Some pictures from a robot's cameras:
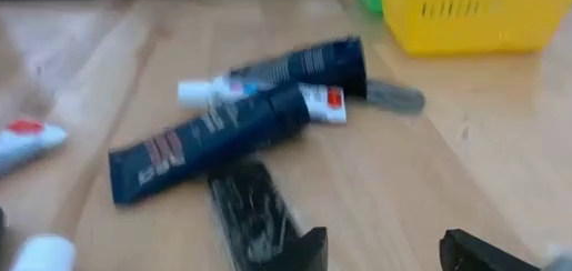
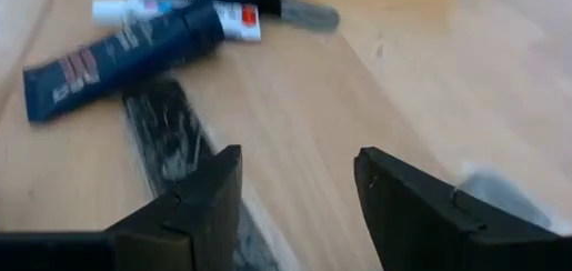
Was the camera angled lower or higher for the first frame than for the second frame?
higher
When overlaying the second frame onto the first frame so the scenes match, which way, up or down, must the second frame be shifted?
down
